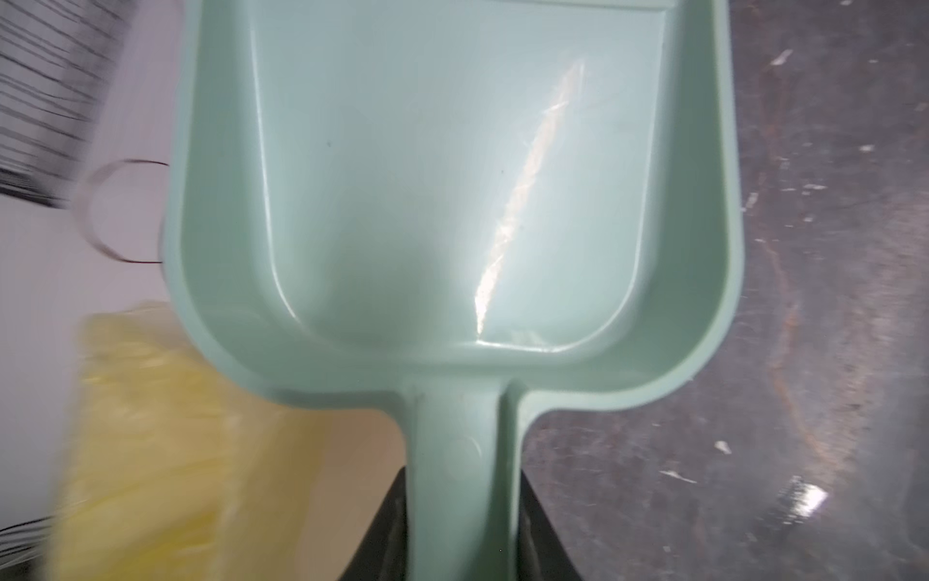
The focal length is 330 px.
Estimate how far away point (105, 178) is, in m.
0.367
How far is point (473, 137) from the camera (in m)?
0.111
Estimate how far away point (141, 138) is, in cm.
38.0
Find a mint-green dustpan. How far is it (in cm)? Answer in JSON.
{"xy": [453, 175], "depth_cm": 11.3}
